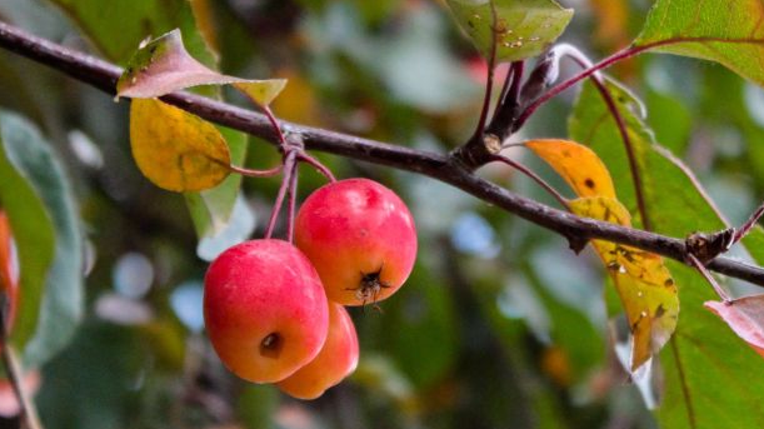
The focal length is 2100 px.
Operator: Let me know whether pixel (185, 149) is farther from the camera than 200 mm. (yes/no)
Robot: yes
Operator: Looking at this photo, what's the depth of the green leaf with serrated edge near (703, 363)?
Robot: 378 mm
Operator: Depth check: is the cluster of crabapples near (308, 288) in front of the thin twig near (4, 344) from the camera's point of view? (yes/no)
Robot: yes
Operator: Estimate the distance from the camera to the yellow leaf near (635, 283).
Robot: 338 mm
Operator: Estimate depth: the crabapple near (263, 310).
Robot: 321 mm
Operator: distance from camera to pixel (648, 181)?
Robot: 377 mm
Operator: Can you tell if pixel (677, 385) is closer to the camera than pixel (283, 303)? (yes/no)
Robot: no
